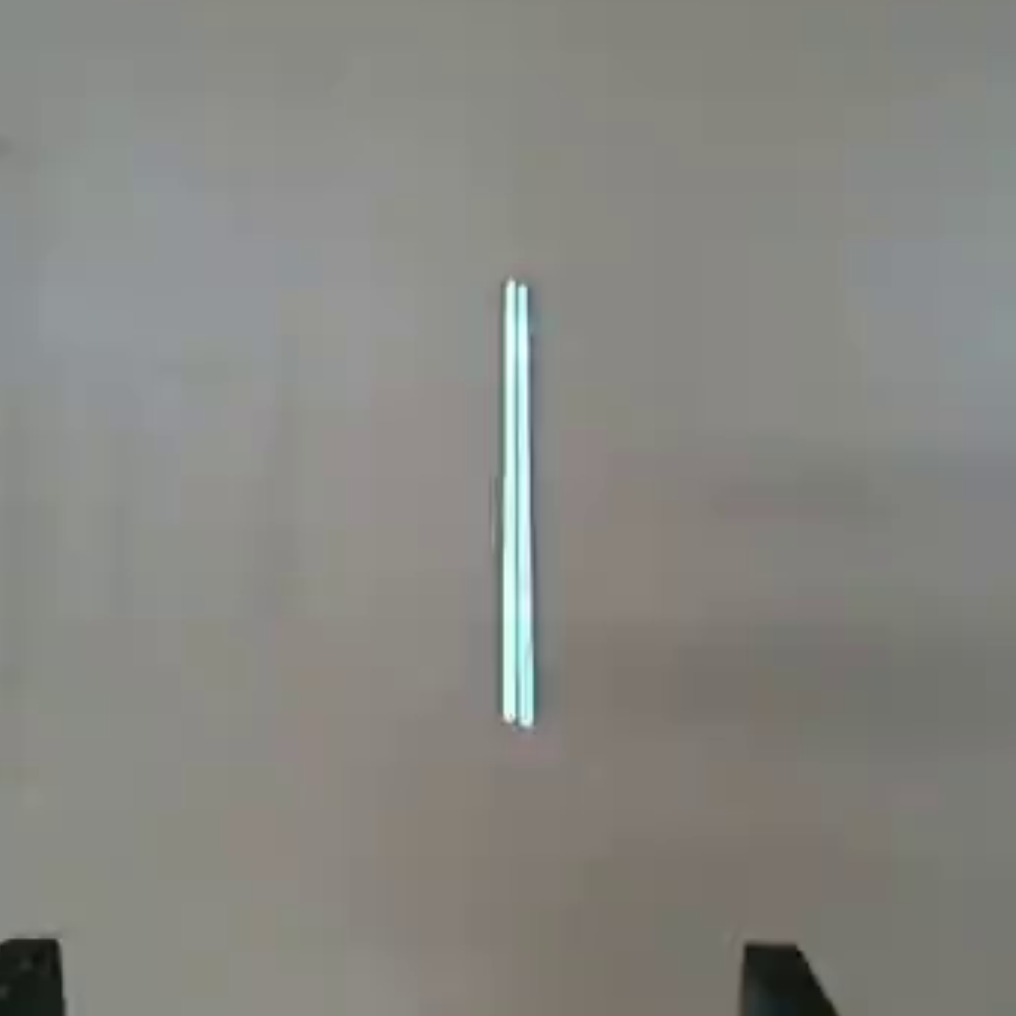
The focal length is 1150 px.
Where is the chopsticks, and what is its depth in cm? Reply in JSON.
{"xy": [513, 499], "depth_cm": 59.5}
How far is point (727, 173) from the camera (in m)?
0.565
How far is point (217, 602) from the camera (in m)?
0.609
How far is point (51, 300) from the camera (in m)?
0.583
